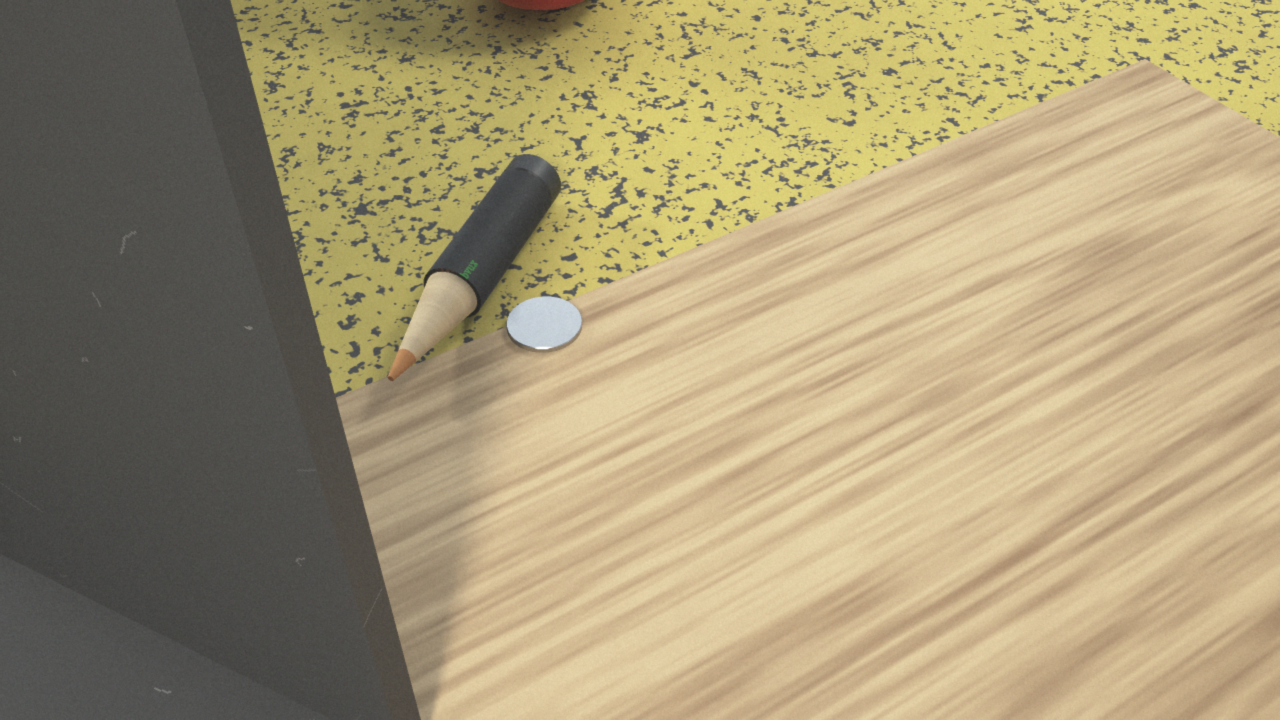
the marker width (real): 0.7 inches
required jaw opening for the coin: 0.8 inches
the coin camera distance: 13.8 inches
